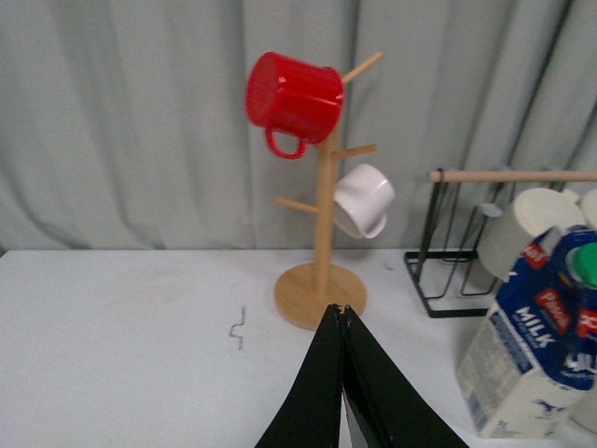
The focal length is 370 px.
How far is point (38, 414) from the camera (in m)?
0.368
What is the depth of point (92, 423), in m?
0.362
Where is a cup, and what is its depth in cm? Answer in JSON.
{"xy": [295, 97], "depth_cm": 32.1}
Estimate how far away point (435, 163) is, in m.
0.519
